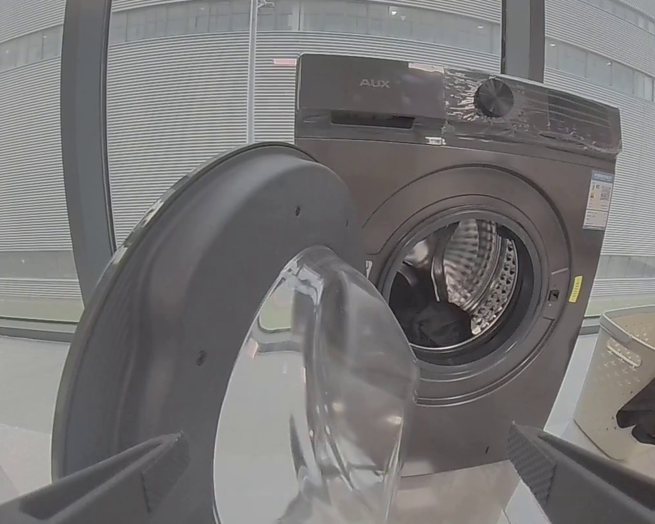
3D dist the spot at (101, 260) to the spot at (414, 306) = 107.1 cm
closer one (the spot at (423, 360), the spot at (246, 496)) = the spot at (246, 496)
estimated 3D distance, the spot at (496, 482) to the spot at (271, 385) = 76.5 cm
